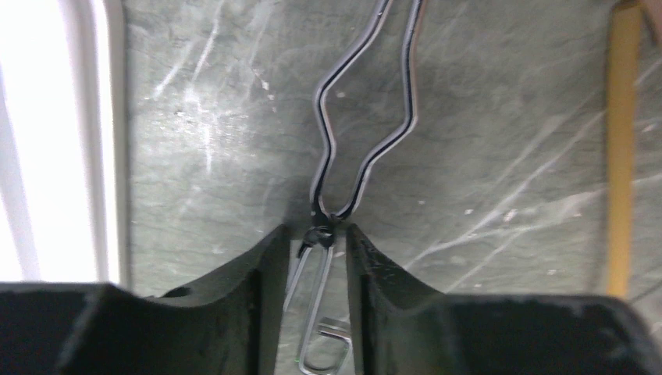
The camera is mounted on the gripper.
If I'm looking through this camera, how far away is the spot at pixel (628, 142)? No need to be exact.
About 13 cm
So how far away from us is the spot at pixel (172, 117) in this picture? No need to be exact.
About 12 cm
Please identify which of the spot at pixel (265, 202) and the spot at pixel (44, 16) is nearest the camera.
The spot at pixel (44, 16)
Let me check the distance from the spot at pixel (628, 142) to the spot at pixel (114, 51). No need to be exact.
About 19 cm
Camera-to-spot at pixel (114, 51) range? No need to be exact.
About 11 cm
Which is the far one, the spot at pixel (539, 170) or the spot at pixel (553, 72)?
The spot at pixel (539, 170)
